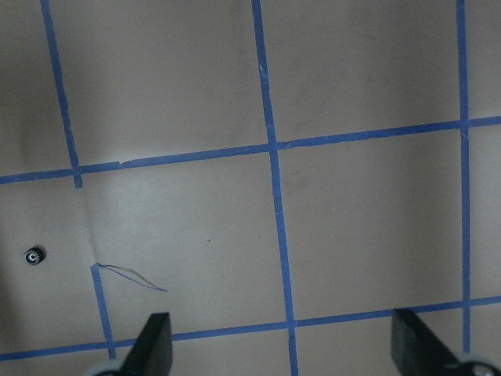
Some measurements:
is the small black bearing gear left of the jaws
Write 1 for yes and 0 for no. 1
how far do I still have to push forward to be even with the small black bearing gear
Use inches. Round it. Leave out the unit. 12
